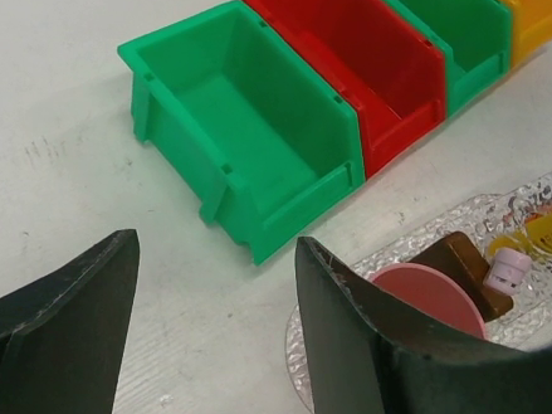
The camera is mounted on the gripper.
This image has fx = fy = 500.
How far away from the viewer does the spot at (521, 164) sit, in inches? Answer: 20.3
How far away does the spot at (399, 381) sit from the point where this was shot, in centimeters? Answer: 6.0
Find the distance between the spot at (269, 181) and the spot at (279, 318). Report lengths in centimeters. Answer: 11.5
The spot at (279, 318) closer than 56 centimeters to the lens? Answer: Yep
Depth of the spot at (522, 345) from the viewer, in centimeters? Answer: 41.7
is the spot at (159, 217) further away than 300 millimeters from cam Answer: Yep
